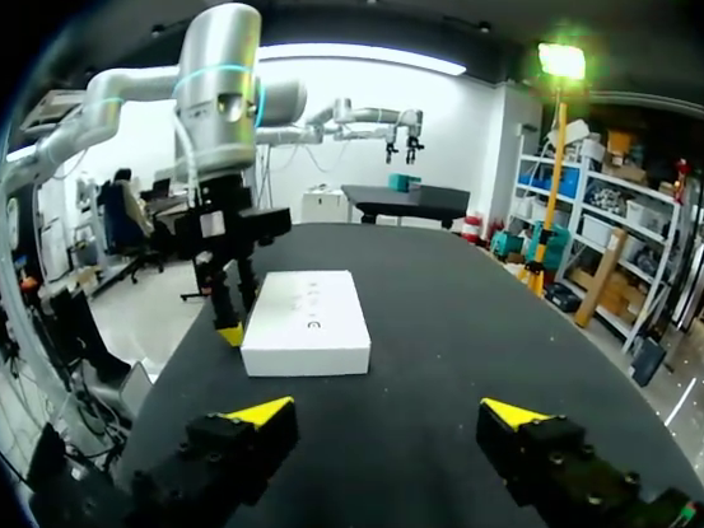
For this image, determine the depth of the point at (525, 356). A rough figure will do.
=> 0.31m
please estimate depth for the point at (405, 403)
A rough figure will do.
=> 0.25m
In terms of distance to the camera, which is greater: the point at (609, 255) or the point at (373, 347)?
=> the point at (609, 255)
